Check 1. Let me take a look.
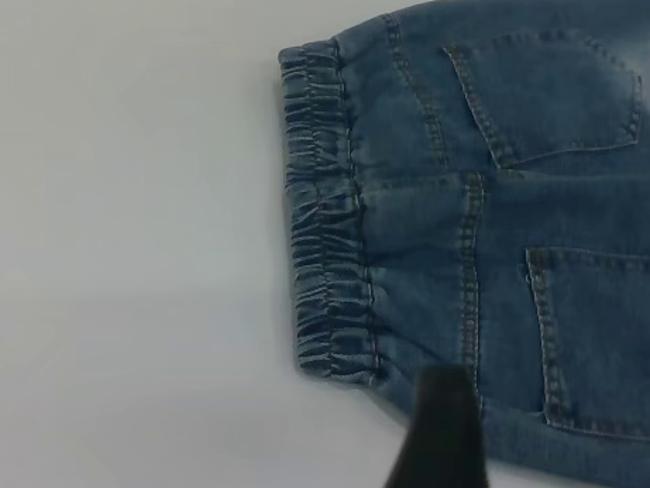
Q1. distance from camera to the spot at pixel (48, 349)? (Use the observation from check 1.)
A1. approximately 46.1 centimeters

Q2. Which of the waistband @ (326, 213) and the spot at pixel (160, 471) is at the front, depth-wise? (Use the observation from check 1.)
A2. the spot at pixel (160, 471)

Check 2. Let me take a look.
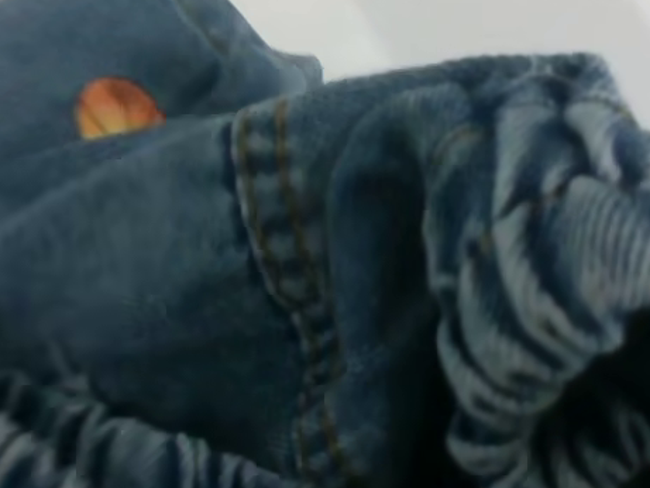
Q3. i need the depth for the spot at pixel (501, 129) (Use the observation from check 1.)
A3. approximately 54.5 centimeters

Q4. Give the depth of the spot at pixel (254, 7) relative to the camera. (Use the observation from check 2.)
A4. approximately 30.5 centimeters

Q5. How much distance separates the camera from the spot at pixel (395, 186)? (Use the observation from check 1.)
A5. approximately 51.4 centimeters

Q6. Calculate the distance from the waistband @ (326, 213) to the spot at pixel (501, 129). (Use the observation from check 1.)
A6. approximately 13.3 centimeters

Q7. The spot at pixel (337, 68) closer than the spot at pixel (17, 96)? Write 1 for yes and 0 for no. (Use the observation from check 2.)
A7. 0

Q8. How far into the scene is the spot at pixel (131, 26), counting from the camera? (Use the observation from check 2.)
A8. approximately 27.3 centimeters

